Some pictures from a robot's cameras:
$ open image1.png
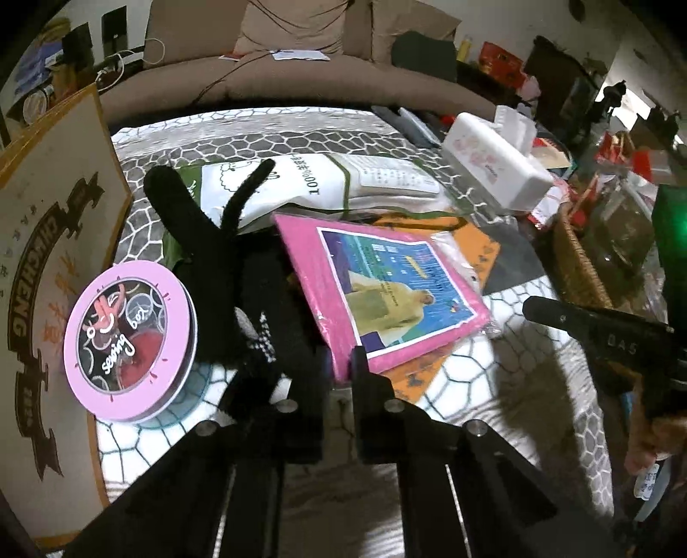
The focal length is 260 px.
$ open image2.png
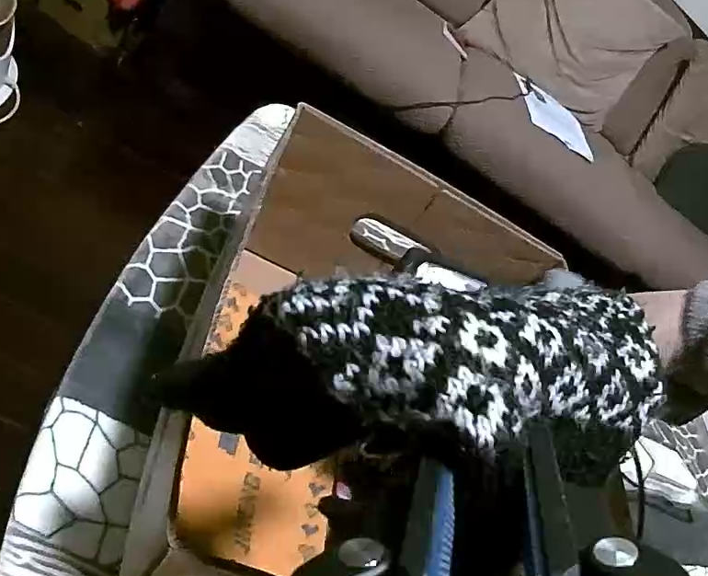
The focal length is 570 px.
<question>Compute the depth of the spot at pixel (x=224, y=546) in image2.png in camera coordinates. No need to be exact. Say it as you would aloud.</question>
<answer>Three hundred twelve millimetres</answer>
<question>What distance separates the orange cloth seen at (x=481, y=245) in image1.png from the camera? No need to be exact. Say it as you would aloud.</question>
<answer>Two hundred sixty-four millimetres</answer>
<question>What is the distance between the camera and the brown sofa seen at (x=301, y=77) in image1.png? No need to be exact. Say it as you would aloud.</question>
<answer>Six hundred sixty-one millimetres</answer>
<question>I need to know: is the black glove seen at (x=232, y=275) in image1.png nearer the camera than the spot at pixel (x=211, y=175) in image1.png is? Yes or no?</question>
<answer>Yes</answer>
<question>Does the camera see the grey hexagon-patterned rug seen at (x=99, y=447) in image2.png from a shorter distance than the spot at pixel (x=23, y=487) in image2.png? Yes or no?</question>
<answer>No</answer>
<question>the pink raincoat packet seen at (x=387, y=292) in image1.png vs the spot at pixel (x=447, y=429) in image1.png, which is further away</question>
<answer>The pink raincoat packet seen at (x=387, y=292) in image1.png</answer>
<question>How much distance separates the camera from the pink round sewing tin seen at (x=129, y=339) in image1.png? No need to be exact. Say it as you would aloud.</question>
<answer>One hundred fifteen millimetres</answer>
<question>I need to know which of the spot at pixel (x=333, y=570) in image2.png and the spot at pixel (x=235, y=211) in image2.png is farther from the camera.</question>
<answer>The spot at pixel (x=235, y=211) in image2.png</answer>
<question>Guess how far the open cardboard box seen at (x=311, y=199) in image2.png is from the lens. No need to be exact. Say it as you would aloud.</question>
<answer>Four hundred sixty-three millimetres</answer>
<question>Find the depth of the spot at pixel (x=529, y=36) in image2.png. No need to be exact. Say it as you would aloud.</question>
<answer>One thousand four hundred four millimetres</answer>
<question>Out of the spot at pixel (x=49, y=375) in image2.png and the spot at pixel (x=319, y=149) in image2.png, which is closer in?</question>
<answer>The spot at pixel (x=319, y=149) in image2.png</answer>
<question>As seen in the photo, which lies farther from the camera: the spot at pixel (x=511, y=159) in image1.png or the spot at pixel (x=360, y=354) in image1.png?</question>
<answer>The spot at pixel (x=511, y=159) in image1.png</answer>
